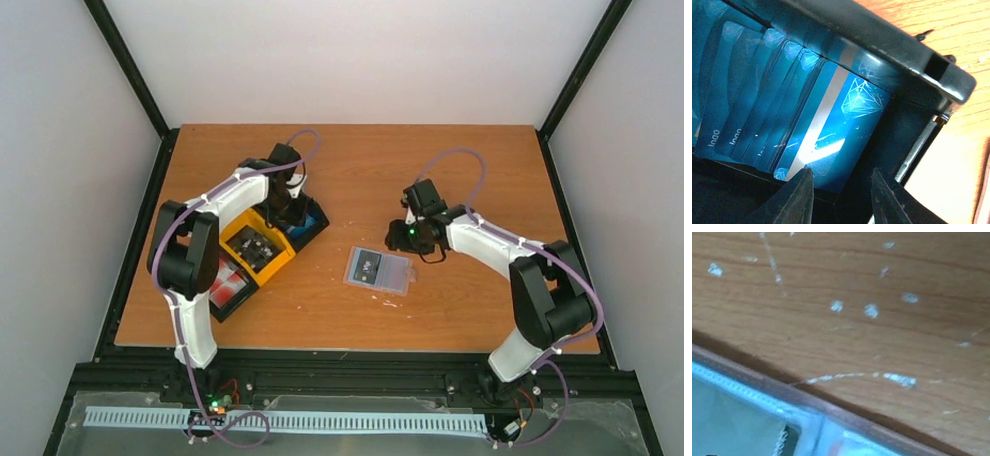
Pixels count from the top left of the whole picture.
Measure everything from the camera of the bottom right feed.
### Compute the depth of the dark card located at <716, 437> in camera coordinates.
about 16.0 centimetres

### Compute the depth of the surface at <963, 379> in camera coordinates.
about 13.8 centimetres

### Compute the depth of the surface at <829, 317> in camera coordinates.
about 15.1 centimetres

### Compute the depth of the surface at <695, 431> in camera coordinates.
about 16.3 centimetres

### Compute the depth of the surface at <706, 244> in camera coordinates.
about 16.6 centimetres

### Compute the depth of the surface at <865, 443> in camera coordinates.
about 14.3 centimetres

